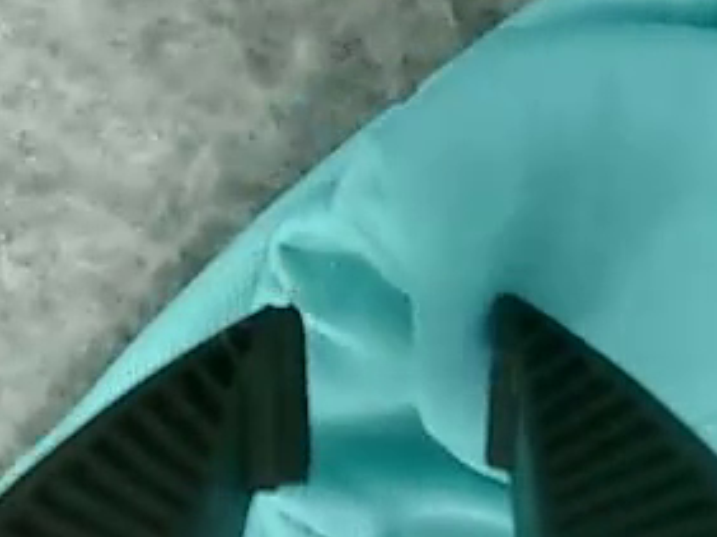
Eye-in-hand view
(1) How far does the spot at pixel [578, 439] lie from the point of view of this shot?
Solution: 10.8 cm
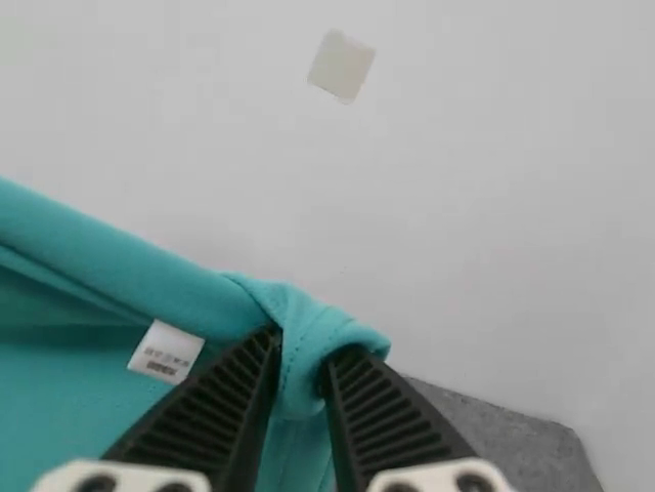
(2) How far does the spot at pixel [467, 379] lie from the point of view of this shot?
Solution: 69.4 cm
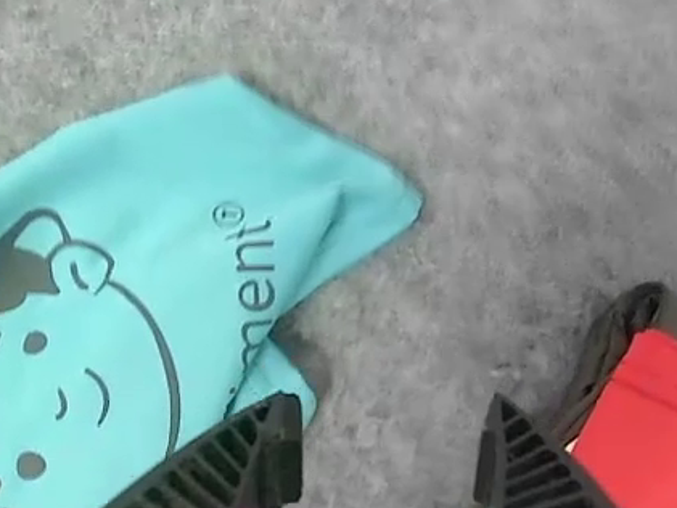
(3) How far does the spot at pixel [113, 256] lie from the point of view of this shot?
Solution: 27.4 cm
